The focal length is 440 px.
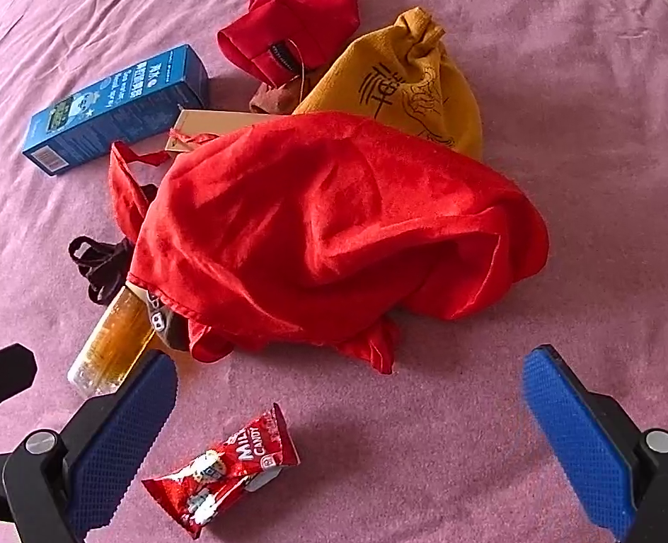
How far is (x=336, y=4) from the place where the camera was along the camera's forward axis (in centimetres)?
28.9

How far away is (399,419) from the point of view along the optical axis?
236mm

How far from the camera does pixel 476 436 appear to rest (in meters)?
0.224

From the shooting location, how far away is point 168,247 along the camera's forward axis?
0.227m

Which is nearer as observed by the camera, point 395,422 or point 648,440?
point 648,440

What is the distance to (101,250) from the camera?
0.292 m

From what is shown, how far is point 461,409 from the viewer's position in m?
0.230

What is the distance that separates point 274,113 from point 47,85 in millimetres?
336

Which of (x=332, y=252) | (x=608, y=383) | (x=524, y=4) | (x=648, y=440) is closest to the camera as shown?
(x=648, y=440)

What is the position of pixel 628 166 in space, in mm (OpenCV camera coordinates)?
(209, -70, 250)

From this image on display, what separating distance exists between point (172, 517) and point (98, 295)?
166 mm

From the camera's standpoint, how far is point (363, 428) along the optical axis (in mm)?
238

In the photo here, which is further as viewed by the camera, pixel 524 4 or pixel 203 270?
pixel 524 4

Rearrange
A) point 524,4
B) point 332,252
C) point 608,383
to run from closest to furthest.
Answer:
point 332,252, point 608,383, point 524,4

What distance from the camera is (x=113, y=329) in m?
0.264

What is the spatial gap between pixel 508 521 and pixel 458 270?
5.86 inches

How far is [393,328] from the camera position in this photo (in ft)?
0.787

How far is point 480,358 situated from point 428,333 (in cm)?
3.4

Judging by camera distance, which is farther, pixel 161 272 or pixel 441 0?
pixel 441 0

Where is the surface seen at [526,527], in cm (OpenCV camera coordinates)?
(10.6, 14.9, 19.9)

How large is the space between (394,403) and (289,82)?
0.212 m

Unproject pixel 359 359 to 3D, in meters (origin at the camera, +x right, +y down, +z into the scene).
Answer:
(0.015, 0.051, 0.250)

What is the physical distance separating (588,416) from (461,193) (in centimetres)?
11.4
